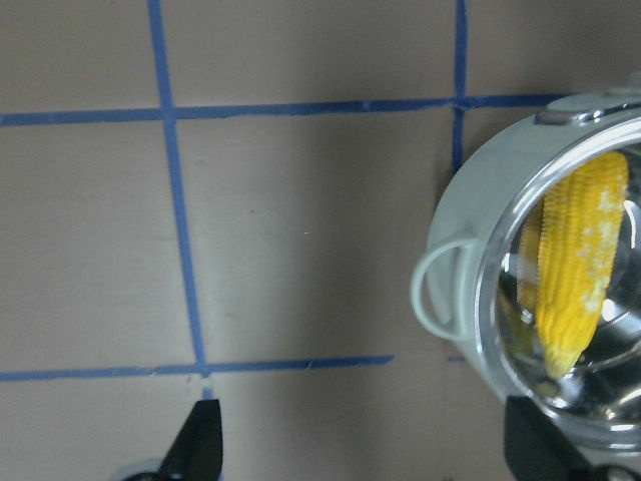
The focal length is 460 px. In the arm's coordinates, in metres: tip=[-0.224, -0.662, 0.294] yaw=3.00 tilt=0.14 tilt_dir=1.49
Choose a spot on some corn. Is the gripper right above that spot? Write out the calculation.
Corn: pixel (584, 204)
Going straight down, the gripper lands at: (335, 230)
Gap right in the picture: about 0.180 m
Gap up in the picture: about 0.034 m
Picture right, in the arm's axes = (cos(yaw), sin(yaw)) = (cos(3.00), sin(3.00)) = (-0.990, 0.141)
Picture up, in the arm's axes = (-sin(yaw), cos(yaw)) = (-0.141, -0.990)
Move = gap right * picture right + gap up * picture up = 0.180 * (-0.990, 0.141) + 0.034 * (-0.141, -0.990) = (-0.183, -0.008) m
New position = tip + move = (-0.224, -0.662) + (-0.183, -0.008) = (-0.407, -0.670) m
Length of the move = sqrt((-0.183)^2 + (-0.008)^2) = 0.183 m
Lined up (within 0.02 m)? 0.183 >= 0.02, so no
